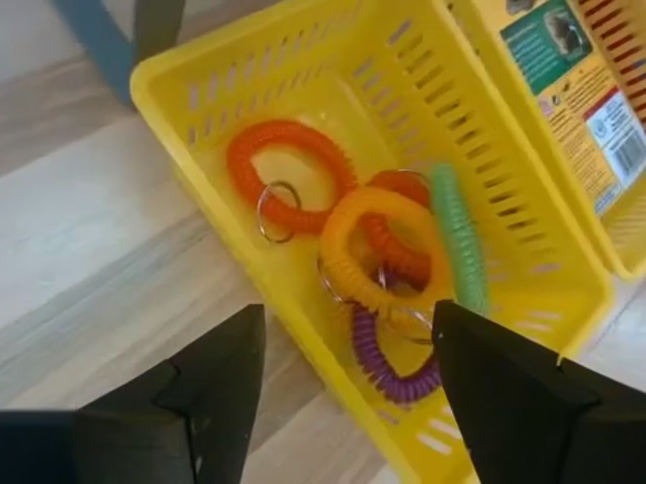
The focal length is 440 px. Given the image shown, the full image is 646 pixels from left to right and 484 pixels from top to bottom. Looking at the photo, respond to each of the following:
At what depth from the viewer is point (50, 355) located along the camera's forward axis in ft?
0.466

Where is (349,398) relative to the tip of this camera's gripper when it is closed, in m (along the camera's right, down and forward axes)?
(-0.001, 0.024, 0.013)

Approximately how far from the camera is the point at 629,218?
0.686ft

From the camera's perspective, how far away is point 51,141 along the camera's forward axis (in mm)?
152

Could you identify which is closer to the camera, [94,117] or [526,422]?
[526,422]

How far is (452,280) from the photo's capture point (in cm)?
15.9

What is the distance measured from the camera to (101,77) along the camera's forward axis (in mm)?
162

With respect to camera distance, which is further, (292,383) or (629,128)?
(629,128)

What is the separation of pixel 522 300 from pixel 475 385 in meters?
0.120

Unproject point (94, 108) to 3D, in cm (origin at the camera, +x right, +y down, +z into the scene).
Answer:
(-8.5, -5.0, 16.0)

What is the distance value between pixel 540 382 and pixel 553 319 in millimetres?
121

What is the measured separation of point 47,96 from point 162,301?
8.5 cm

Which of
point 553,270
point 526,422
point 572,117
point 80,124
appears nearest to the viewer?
point 526,422

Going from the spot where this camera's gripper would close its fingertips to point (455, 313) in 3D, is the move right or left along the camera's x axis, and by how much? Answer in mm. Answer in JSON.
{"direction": "right", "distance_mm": 21}

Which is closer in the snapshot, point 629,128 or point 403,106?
point 403,106

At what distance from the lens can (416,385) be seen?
0.537ft

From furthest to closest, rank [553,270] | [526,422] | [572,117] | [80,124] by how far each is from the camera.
[572,117]
[553,270]
[80,124]
[526,422]

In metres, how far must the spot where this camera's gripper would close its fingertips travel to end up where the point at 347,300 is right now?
0.059

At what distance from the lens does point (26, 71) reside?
0.153 m

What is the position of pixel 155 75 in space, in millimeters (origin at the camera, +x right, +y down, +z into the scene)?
(-44, -43, 113)

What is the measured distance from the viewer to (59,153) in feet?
0.501

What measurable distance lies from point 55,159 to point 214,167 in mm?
55

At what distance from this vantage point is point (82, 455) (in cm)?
3.5

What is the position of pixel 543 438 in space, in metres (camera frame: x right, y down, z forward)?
(0.032, 0.029, 0.064)

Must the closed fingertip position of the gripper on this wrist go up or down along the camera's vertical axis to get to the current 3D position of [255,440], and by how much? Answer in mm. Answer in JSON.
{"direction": "down", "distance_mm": 55}

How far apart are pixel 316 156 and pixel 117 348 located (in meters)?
0.107

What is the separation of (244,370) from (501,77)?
0.152 metres
